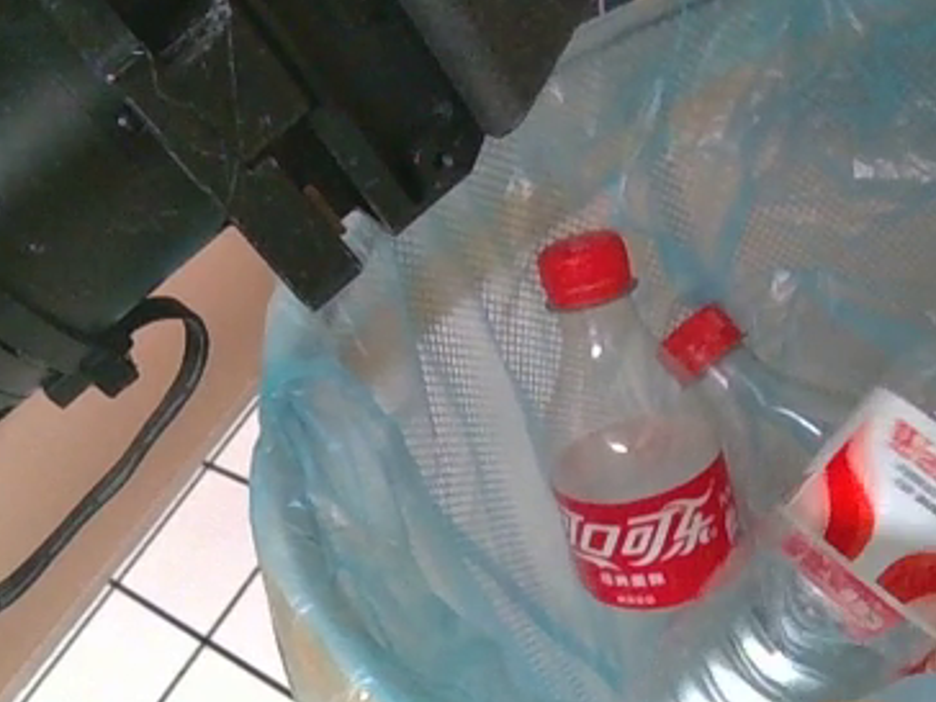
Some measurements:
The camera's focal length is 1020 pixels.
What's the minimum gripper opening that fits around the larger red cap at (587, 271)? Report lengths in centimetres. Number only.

2.9

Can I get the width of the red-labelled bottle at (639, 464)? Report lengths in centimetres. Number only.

5.5

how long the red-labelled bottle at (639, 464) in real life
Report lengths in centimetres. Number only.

13.4

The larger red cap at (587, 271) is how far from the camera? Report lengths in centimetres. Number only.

33.1

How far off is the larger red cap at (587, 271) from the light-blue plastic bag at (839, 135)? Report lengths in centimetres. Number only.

9.4

